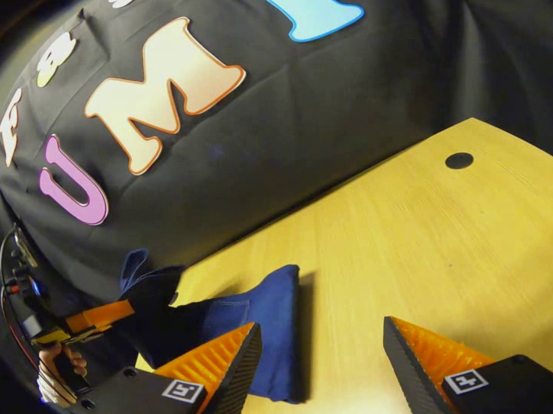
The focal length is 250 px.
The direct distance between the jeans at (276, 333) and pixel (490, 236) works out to 33.4 centimetres.
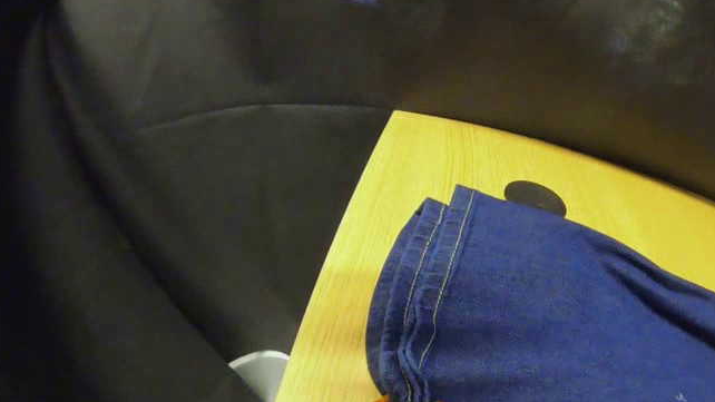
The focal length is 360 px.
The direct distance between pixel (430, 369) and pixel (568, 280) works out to 10.6 centimetres.
